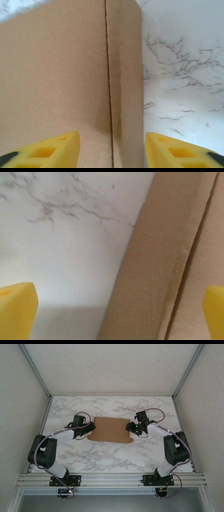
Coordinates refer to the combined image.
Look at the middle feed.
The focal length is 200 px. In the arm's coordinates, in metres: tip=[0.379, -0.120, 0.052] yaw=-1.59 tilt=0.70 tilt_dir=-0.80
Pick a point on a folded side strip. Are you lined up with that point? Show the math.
Folded side strip: at (161, 263)
Where the gripper would land if it went straight down: (89, 274)
Gap right in the picture ~ 0.026 m
Gap up in the picture ~ 0.011 m
Picture right, in the arm's axes = (cos(yaw), sin(yaw)) = (cos(-1.59), sin(-1.59)) = (-0.019, -1.000)
Picture up, in the arm's axes = (-sin(yaw), cos(yaw)) = (1.000, -0.019)
Move = gap right * picture right + gap up * picture up = 0.026 * (-0.019, -1.000) + 0.011 * (1.000, -0.019) = (0.011, -0.026) m
Target = tip + move = (0.379, -0.120) + (0.011, -0.026) = (0.390, -0.146) m
Length of the move = sqrt(0.011**2 + (-0.026)**2) = 0.028 m
Lined up (within 0.02 m)? 0.028 >= 0.02, so no
